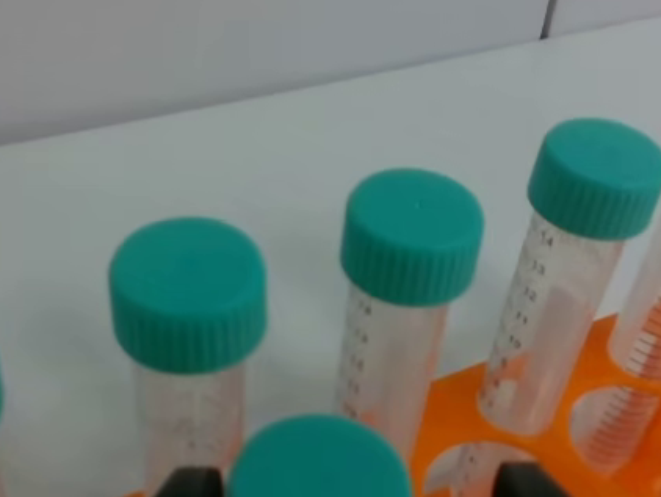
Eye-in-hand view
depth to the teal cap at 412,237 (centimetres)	13.9
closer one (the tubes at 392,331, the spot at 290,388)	tubes at 392,331
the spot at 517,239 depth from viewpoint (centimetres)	34.6
